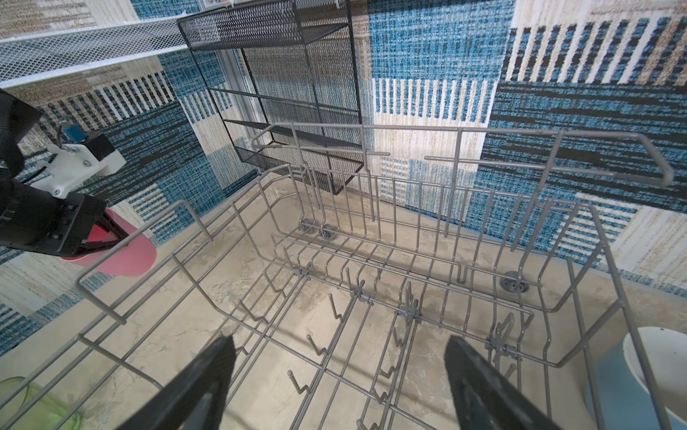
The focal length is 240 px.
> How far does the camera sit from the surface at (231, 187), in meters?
0.782 meters
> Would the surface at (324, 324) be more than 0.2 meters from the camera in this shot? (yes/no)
yes
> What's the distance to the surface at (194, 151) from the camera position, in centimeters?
66.1 centimeters
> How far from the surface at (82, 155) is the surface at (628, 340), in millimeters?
613 millimeters
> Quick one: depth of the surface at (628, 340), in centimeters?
23.3 centimeters
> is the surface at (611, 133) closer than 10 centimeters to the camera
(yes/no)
no
